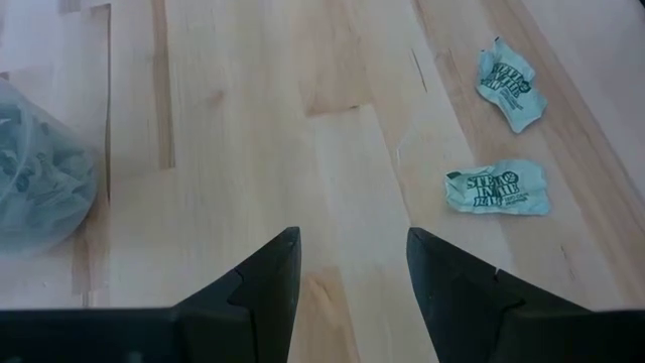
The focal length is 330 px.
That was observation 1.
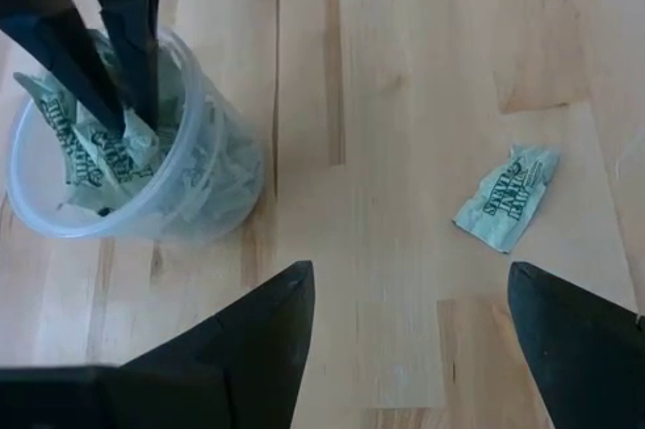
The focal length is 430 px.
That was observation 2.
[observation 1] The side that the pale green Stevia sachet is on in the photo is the right.
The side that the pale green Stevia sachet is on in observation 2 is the right.
